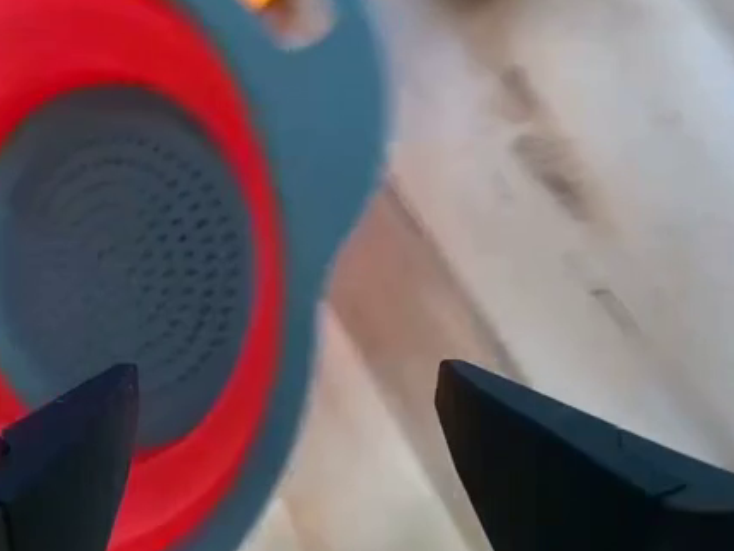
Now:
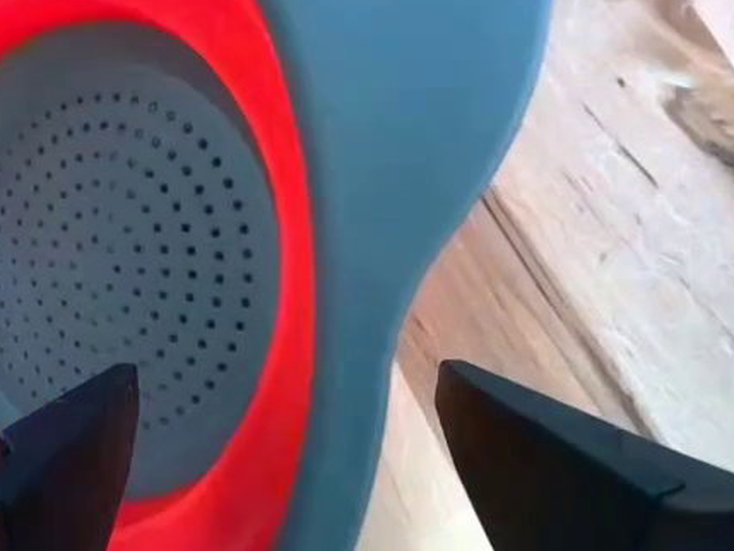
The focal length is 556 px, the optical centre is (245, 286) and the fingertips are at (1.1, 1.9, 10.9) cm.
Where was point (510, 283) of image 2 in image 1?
[417, 269]
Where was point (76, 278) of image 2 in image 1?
[96, 278]
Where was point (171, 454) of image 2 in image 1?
[171, 412]
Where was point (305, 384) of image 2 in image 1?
[273, 354]
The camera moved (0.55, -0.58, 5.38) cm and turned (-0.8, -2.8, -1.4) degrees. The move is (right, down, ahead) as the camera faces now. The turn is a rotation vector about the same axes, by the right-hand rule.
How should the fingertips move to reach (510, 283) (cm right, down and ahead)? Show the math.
Same point in image 1: (417, 269)
Lens distortion: small
With the camera's turn undone = (417, 269) rotated by (0.8, 2.8, 1.4) degrees = (448, 265)
Shift in x = 448 - 510 = -62 px
Pixels from centre = 448 - 245 = 203 px
Depth = (focal length * move right - pixels from centre * move ahead) / shift = (556 * 0.55 - 203 * 5.38) / (-62) = (305.8 - 1092.14) / (-62) = -786.34 / (-62) = 12.7 cm
Right of the camera = (x - centre x) * depth / focal length = (510 - 245) * 12.7 / 556 = 6.1 cm
Down from the camera = (y - centre y) * depth / focal length = (283 - 286) * 12.7 / 556 = -0.1 cm
From the fingertips = (right, down, depth) - fingertips = (6.1, -0.1, 12.7) - (1.1, 1.9, 10.9) = (5.0, -2.0, 1.8) cm
Is that point where the fingertips would close? no
